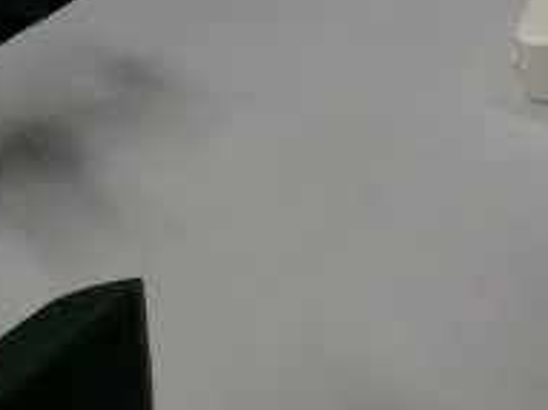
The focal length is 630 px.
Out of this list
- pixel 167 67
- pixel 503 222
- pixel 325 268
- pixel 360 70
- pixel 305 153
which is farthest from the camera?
pixel 167 67

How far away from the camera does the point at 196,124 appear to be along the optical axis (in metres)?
0.343

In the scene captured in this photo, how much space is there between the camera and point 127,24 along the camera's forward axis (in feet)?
1.588

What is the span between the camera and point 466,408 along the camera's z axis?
16.6cm

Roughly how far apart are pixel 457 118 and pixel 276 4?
19.0 cm

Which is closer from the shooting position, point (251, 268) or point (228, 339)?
point (228, 339)

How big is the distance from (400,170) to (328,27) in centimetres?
14.0

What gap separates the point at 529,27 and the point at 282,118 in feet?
0.411

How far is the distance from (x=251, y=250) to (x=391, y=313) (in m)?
0.073

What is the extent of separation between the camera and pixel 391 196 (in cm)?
24.0

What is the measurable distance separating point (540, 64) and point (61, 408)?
0.685 ft

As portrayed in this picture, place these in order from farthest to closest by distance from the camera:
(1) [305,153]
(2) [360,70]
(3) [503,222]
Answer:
(2) [360,70]
(1) [305,153]
(3) [503,222]

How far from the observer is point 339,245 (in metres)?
0.234

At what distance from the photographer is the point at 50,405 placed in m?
0.073

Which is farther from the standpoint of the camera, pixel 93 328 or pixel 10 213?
pixel 10 213

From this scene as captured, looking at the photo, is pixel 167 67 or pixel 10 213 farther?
pixel 167 67

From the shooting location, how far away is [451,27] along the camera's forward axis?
30.6cm

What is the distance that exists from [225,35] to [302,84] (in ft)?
0.330

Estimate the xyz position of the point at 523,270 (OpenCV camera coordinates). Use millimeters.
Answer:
(80, 21, 189)

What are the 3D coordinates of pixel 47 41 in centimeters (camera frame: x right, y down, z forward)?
(-17.2, -12.6, 53.0)

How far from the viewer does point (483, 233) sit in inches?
8.15

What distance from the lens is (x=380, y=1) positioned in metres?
0.354

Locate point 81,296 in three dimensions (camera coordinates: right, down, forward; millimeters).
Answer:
(-26, 13, 90)
